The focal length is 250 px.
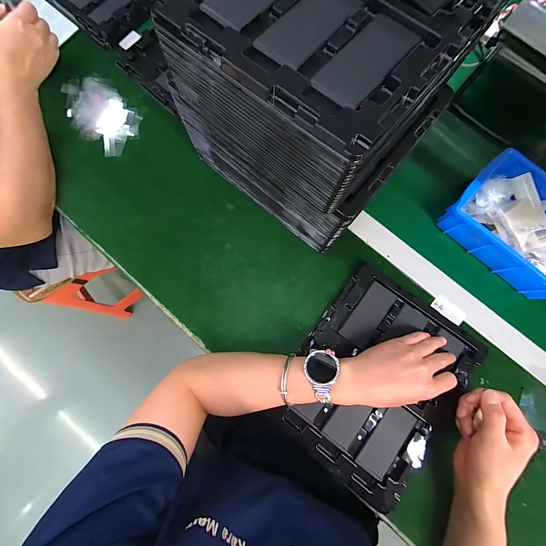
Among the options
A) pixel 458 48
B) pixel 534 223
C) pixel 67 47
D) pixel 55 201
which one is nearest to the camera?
pixel 458 48

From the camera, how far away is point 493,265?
1.264ft

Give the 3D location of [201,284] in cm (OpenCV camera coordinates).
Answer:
(-11.5, 1.9, 40.6)

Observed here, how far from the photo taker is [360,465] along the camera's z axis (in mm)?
348

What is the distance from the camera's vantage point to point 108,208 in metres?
0.428

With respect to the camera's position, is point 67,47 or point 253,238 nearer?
point 253,238

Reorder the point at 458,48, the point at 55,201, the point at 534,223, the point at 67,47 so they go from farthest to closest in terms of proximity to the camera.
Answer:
1. the point at 67,47
2. the point at 55,201
3. the point at 534,223
4. the point at 458,48

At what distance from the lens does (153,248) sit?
1.375 ft

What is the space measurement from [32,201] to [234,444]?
50.7cm

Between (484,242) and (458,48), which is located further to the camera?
(484,242)

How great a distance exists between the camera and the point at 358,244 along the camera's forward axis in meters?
0.409

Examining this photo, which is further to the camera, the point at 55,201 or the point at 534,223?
the point at 55,201

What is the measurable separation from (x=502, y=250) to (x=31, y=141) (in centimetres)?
72.7

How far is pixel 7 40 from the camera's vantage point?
360 mm

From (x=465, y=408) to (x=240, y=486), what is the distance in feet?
0.967

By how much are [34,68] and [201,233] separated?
368 mm

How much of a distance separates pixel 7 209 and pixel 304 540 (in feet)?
1.841

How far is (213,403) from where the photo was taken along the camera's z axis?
31.7 cm

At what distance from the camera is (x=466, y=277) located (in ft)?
1.478

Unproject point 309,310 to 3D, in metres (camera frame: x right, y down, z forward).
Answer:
(0.058, 0.059, 0.399)

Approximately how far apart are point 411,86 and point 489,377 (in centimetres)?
41.1

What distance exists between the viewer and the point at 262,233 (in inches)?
16.45

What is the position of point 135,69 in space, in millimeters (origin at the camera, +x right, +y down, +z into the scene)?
(-254, -377, 464)
